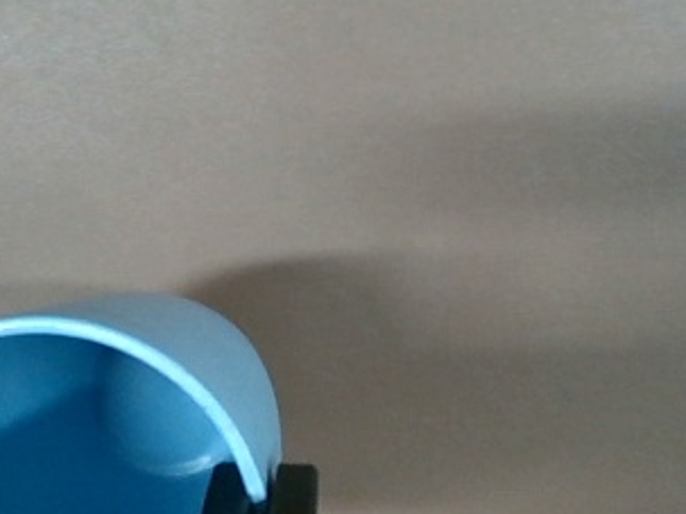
1. At what distance from the camera does the point at (408, 386) appear?
approximately 26.7 cm
2. The cup near (19, 463) is how far from the camera?
approximately 20.6 cm
3. how far away is the point at (564, 492) from the camera in this shot
approximately 27.4 cm
4. i need the depth for the point at (254, 329)
approximately 26.3 cm
5. How far off is the point at (395, 465) from whoever took this picture?
approximately 27.2 cm
6. Need depth of the point at (358, 503) from the camera.
approximately 27.4 cm
7. What is the depth value of the point at (684, 313)?
approximately 26.4 cm
